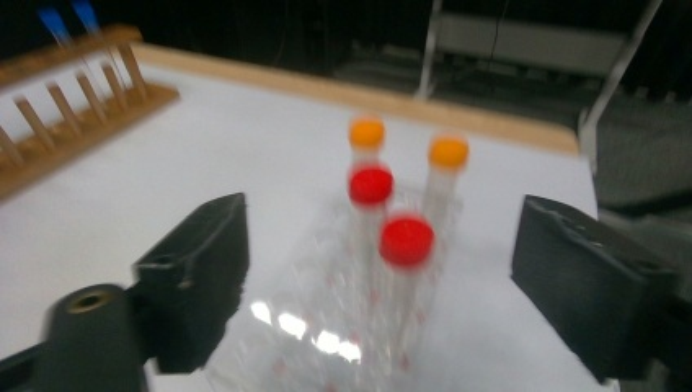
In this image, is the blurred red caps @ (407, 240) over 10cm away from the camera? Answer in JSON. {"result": true}
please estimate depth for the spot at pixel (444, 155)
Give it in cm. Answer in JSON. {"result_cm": 18.5}
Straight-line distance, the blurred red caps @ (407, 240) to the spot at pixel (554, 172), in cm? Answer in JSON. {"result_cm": 30.8}
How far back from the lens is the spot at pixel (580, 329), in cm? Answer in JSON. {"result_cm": 7.1}
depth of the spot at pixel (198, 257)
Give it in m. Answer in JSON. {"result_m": 0.069}
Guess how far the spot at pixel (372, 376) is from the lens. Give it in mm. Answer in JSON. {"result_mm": 215}
